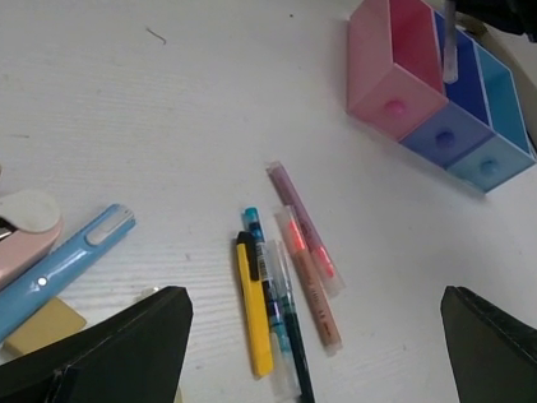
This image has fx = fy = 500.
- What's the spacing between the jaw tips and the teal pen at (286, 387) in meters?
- Roughly 0.204 m.
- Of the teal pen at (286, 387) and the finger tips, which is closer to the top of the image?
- The finger tips are nearer the top of the image than the teal pen at (286, 387).
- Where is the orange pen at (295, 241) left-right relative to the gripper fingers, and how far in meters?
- 0.024 m left, roughly.
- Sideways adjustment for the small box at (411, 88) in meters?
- Should be 0.083 m right.
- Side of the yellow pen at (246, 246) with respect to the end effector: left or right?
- Looks like left.
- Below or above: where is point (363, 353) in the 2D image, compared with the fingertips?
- In the 2D image, point (363, 353) is below the fingertips.
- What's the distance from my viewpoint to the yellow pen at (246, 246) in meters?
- I'd say 0.356 m.
